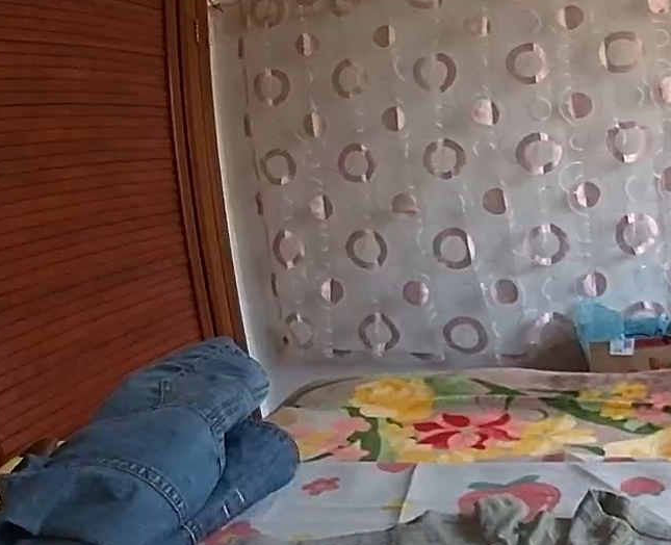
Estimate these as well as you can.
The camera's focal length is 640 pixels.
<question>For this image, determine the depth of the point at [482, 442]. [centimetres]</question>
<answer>116 cm.</answer>
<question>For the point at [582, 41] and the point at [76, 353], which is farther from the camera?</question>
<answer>The point at [582, 41].</answer>
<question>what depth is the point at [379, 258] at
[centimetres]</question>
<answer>230 cm.</answer>
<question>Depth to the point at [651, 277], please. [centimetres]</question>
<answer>191 cm.</answer>
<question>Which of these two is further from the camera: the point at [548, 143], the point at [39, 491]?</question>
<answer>The point at [548, 143].</answer>
